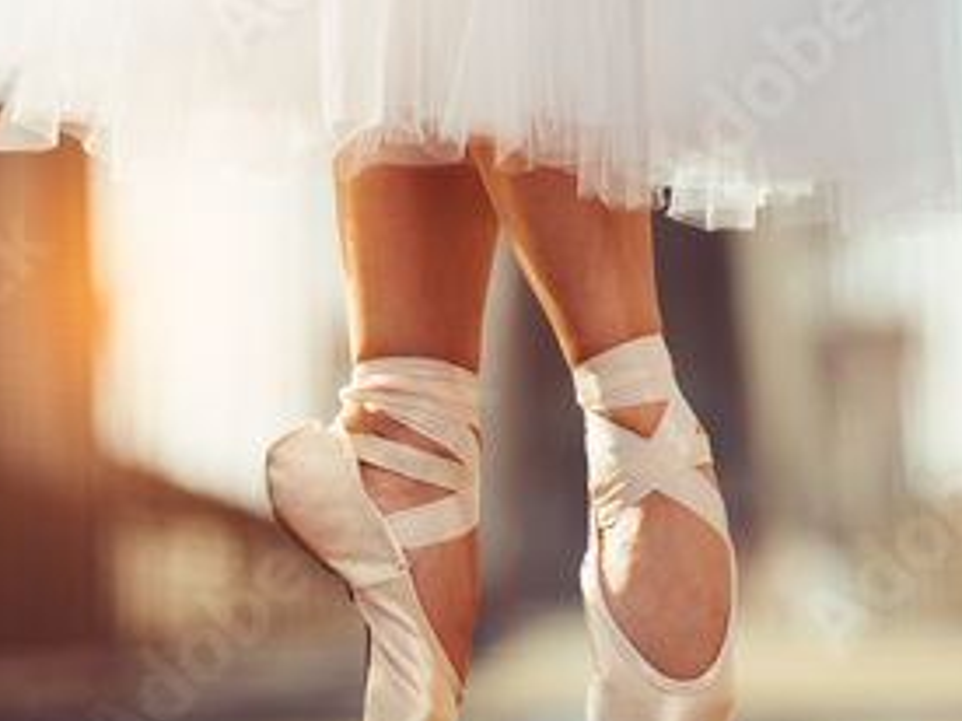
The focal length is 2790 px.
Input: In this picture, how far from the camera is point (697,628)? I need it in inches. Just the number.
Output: 65.2
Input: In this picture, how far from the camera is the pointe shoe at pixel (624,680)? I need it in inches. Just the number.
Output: 65.3
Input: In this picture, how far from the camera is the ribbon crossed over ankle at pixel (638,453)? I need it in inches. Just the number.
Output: 65.7
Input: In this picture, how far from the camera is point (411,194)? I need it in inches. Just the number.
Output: 67.4
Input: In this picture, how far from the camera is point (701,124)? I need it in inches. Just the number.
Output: 64.8
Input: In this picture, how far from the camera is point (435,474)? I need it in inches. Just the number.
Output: 67.1
